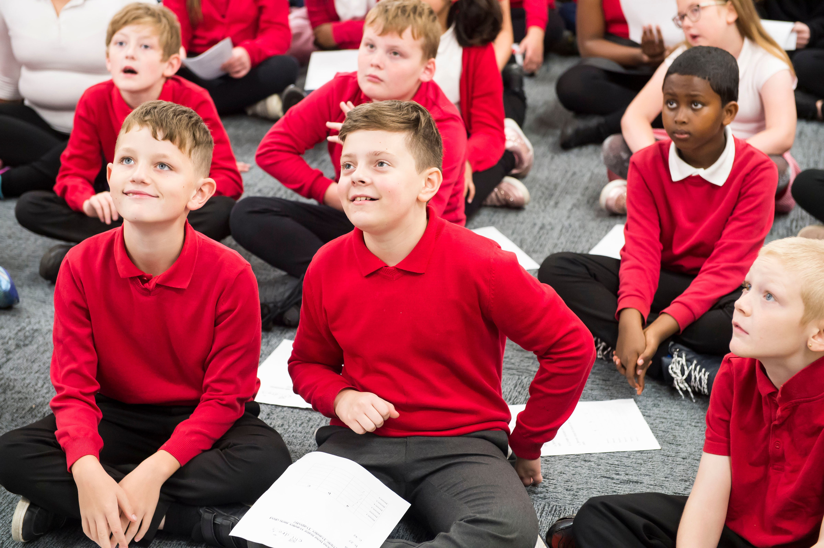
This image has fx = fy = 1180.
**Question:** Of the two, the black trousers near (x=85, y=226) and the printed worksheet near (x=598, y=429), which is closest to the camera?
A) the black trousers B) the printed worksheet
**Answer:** B

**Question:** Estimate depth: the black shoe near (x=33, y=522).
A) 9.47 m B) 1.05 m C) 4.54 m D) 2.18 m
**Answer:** D

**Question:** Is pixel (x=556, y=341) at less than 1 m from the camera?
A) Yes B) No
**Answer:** B

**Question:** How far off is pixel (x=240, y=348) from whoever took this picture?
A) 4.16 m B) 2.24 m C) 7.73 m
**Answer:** B

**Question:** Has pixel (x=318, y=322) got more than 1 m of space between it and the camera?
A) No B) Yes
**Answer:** B

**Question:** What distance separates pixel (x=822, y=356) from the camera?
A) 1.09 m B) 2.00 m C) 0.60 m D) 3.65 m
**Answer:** B

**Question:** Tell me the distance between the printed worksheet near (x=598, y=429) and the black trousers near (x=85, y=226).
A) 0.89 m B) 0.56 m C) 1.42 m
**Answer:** C

